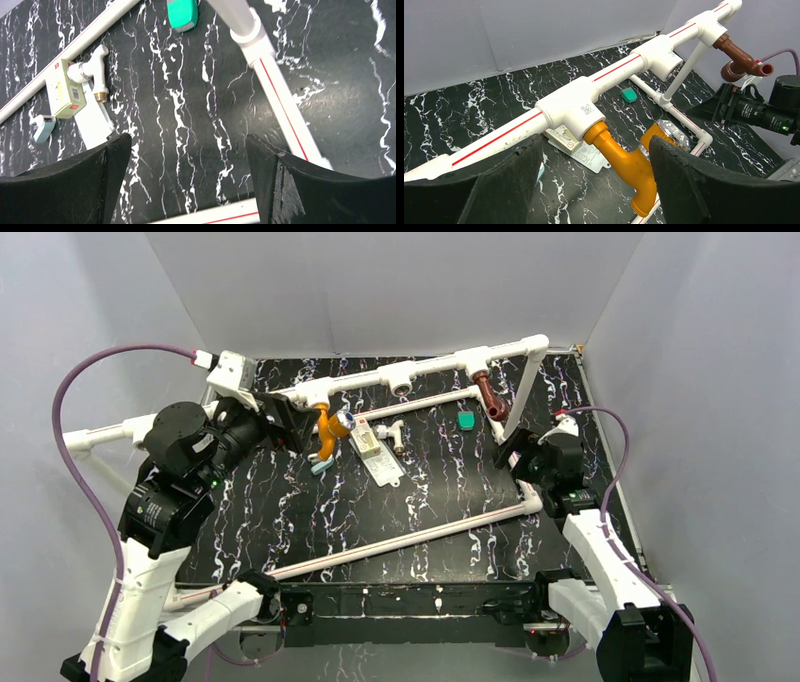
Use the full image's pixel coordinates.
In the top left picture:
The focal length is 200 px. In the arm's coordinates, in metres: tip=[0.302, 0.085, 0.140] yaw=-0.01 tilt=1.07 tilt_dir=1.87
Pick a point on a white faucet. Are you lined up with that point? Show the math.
White faucet: pixel (91, 72)
Where the gripper would land if lowered vertically: (240, 137)
Gap right in the picture ~ -0.274 m
Gap up in the picture ~ 0.123 m
Picture right, in the arm's axes = (cos(yaw), sin(yaw)) = (cos(-0.01), sin(-0.01)) = (1.000, -0.010)
Picture up, in the arm's axes = (-sin(yaw), cos(yaw)) = (0.010, 1.000)
Move = gap right * picture right + gap up * picture up = -0.274 * (1.000, -0.010) + 0.123 * (0.010, 1.000) = (-0.273, 0.126) m
New position = tip + move = (0.302, 0.085) + (-0.273, 0.126) = (0.029, 0.211) m
Distance to move = sqrt((-0.273)**2 + 0.126**2) = 0.301 m
Lined up (within 0.02 m)? 0.301 >= 0.02, so no
